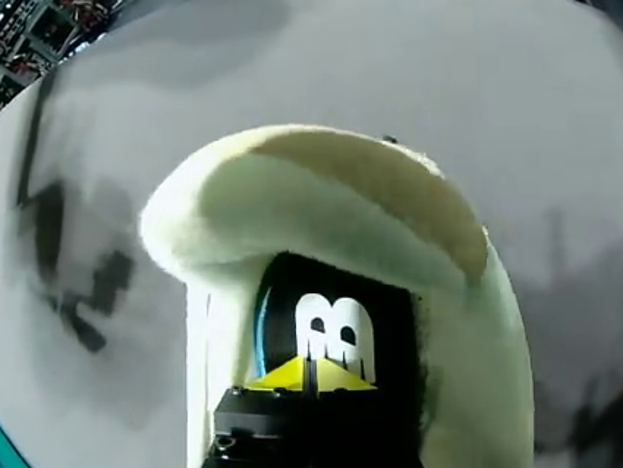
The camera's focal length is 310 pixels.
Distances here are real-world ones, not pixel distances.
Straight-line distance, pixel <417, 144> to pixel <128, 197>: 19.8 cm.
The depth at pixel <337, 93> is 17.3 cm.
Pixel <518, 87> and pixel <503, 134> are 4.1 cm apart.
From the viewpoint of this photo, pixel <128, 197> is 20.1 cm away.
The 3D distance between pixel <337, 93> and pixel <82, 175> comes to 23.4 cm.
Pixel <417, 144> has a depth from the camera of 15.5 cm.
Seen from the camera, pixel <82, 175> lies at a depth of 22.5 cm.
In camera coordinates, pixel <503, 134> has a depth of 14.4 cm.
